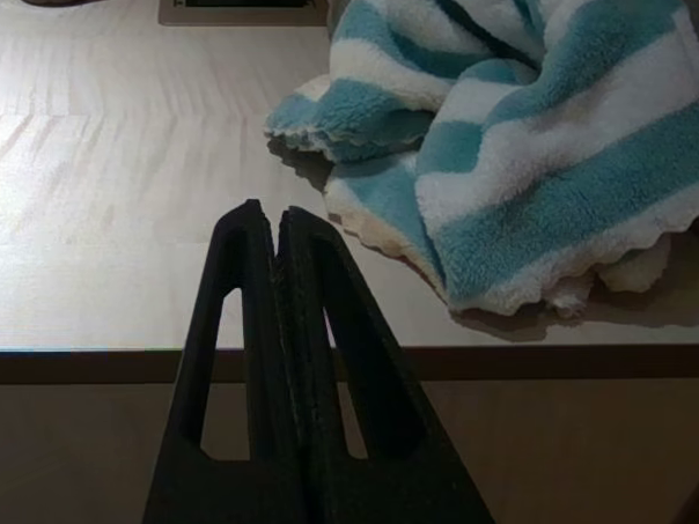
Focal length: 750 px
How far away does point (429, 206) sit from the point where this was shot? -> 318 mm
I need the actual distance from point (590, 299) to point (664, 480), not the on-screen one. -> 106 mm
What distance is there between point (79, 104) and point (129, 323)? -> 201 mm
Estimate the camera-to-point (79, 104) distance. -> 434 mm
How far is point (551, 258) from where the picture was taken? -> 318 mm
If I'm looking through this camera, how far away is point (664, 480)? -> 383 mm
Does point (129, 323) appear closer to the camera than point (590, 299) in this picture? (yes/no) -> Yes
